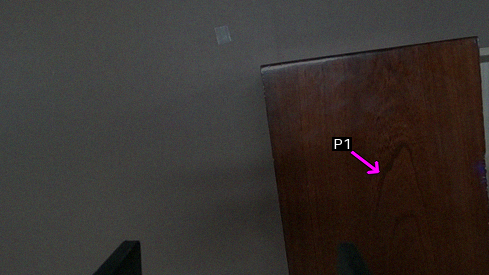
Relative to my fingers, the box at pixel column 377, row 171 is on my right.
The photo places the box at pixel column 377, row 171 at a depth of 40.0 cm.
